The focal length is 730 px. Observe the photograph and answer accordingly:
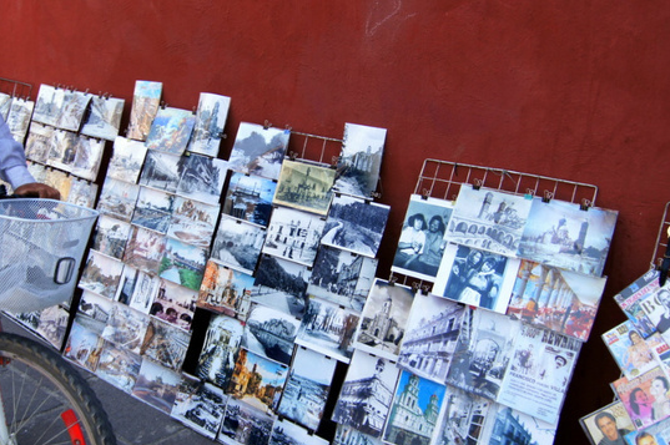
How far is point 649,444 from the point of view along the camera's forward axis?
2176mm

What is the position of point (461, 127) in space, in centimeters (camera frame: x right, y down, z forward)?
(45, -34, 267)

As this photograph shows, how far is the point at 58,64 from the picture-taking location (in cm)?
406

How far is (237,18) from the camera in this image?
3205 mm

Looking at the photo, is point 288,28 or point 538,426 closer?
point 538,426

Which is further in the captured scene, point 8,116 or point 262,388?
point 8,116

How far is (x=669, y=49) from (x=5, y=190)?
207cm

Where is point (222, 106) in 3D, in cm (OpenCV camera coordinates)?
(-51, -52, 324)

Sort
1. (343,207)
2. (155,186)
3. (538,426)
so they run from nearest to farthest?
(538,426) → (343,207) → (155,186)

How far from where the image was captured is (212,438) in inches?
117

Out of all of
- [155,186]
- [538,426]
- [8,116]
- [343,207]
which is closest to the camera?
[538,426]

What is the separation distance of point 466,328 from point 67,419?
4.31 ft

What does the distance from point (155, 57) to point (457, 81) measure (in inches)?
63.6

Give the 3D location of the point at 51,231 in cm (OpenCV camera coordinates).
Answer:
(-71, 2, 177)

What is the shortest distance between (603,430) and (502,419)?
305mm

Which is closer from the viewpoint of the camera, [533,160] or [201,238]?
[533,160]

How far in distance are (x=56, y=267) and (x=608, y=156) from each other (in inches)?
68.4

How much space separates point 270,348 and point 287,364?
0.10 metres

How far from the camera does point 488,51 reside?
2591 millimetres

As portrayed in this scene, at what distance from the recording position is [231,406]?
2.96 meters

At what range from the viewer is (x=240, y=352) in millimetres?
2967

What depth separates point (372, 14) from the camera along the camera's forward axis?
111 inches

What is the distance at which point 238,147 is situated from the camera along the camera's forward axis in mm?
3141
